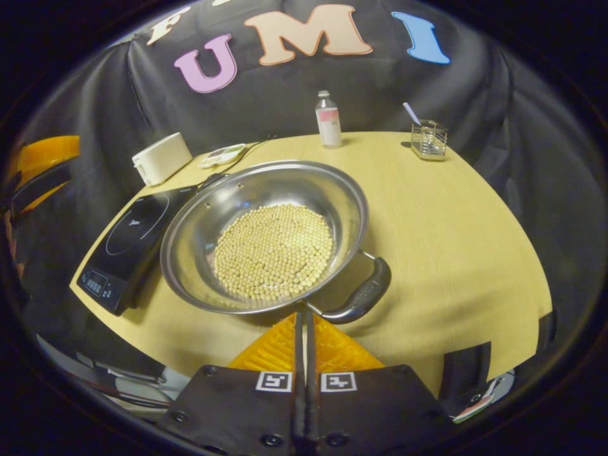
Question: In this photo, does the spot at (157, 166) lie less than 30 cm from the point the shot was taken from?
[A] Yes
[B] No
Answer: B

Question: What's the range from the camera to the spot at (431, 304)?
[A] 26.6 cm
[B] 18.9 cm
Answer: B

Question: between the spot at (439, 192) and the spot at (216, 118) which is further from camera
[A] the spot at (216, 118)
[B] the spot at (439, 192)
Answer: A

